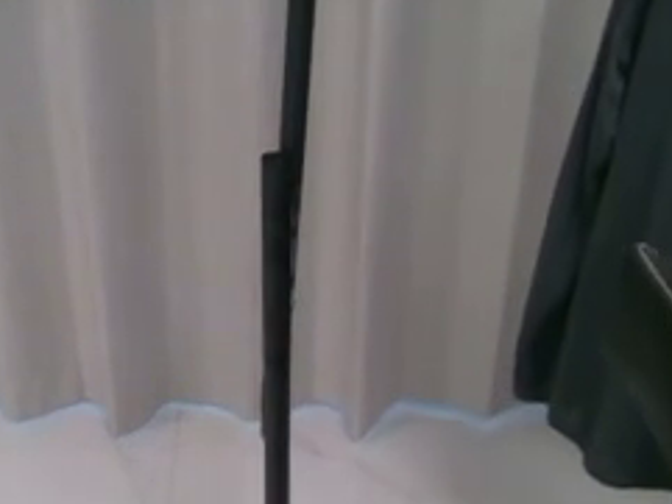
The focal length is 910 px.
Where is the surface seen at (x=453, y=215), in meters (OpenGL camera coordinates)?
(0.181, 0.056, -1.521)

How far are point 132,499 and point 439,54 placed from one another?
2.765ft

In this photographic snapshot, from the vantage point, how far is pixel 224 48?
4.393 ft

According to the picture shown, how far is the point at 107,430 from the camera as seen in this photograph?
157.1 cm

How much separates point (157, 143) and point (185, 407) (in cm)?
51.1

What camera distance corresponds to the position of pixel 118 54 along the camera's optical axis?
4.392 feet

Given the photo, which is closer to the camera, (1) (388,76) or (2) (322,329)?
(1) (388,76)

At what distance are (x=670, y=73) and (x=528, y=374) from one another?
1.145 ft

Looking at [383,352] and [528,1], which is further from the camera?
[383,352]

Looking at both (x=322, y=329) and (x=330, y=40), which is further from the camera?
(x=322, y=329)

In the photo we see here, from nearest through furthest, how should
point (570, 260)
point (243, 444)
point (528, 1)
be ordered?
1. point (570, 260)
2. point (528, 1)
3. point (243, 444)

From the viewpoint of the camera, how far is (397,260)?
1.530 meters

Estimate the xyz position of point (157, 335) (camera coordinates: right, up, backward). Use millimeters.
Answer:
(-320, -150, -1580)

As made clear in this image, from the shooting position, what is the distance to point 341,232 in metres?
1.498

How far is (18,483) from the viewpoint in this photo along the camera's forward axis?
1.430m

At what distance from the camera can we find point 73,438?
154.3 cm

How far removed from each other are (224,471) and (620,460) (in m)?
0.728

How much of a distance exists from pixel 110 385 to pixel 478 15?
846mm

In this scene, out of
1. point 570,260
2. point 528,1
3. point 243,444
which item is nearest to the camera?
point 570,260

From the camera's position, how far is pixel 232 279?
152.3 cm

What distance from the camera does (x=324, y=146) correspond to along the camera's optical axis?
4.705 feet

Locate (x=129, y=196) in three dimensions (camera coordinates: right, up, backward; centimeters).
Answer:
(-33.7, 9.0, -144.5)

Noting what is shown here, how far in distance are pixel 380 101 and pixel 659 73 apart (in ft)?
1.930
